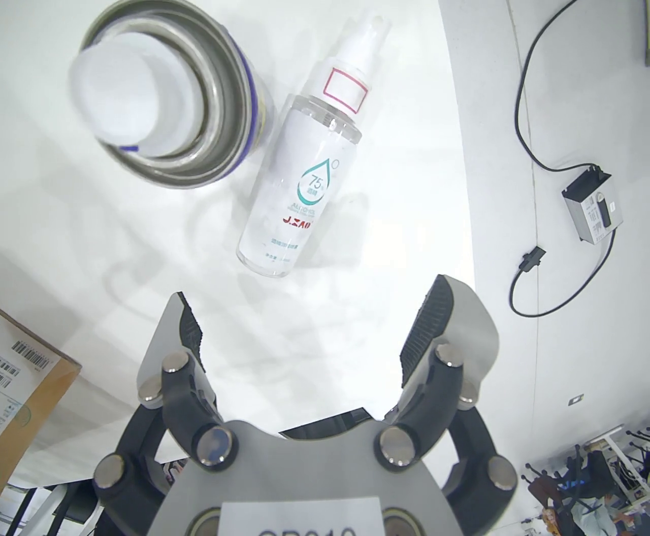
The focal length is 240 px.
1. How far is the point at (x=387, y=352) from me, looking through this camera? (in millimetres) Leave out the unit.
261
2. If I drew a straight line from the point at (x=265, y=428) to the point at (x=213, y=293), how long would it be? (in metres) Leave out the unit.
0.222
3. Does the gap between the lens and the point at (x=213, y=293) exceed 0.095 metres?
Yes.
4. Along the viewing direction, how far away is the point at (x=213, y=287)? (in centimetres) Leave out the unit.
20.3
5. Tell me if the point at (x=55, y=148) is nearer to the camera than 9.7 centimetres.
No.
